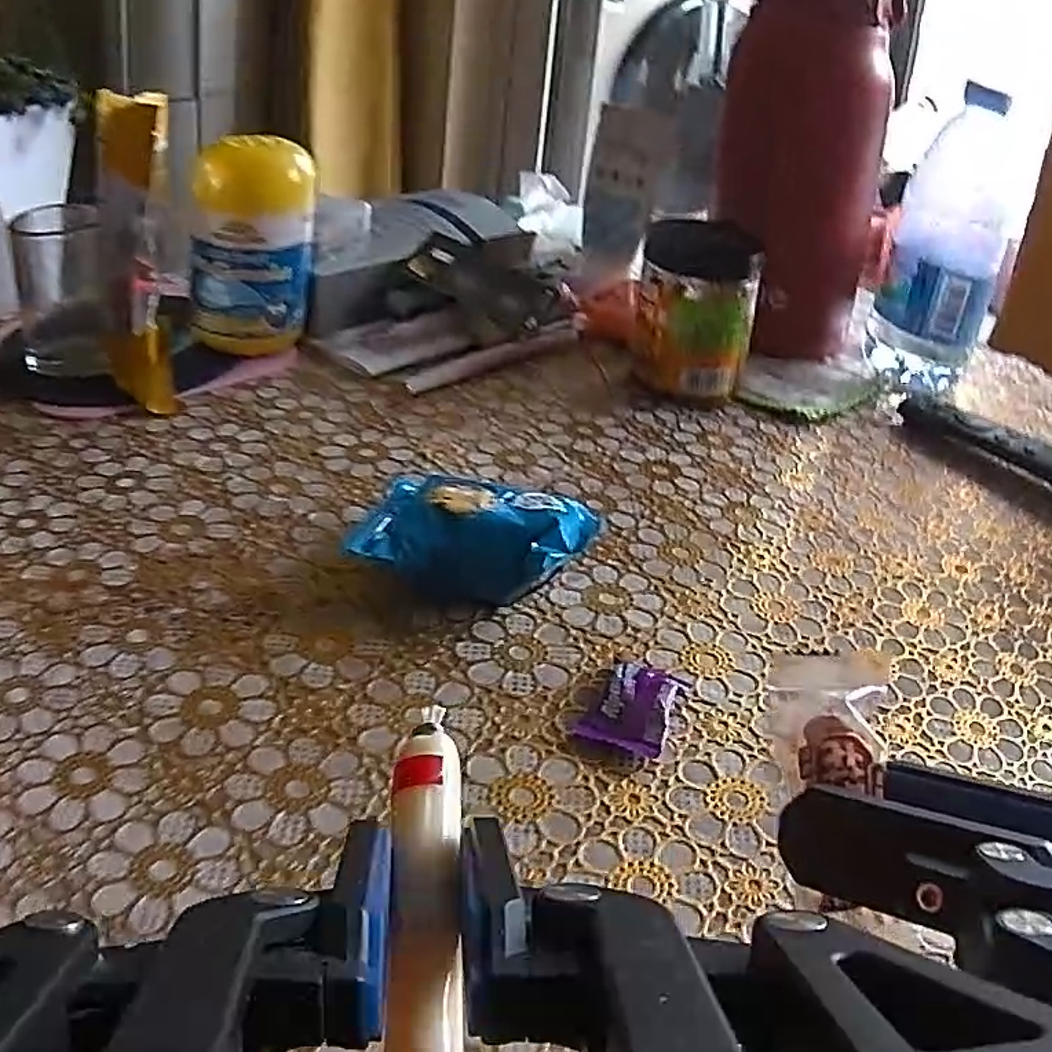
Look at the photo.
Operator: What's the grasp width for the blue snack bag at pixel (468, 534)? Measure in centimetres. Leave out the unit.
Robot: 4.9
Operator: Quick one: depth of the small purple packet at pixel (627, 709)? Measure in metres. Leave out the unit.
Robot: 0.319
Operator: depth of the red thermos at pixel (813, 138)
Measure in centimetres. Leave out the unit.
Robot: 49.8
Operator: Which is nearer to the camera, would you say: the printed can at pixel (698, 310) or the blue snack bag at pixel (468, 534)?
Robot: blue snack bag
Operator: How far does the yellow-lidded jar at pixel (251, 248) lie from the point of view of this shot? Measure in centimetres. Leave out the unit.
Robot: 47.4
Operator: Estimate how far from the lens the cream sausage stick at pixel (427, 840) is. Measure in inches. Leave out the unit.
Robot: 5.1
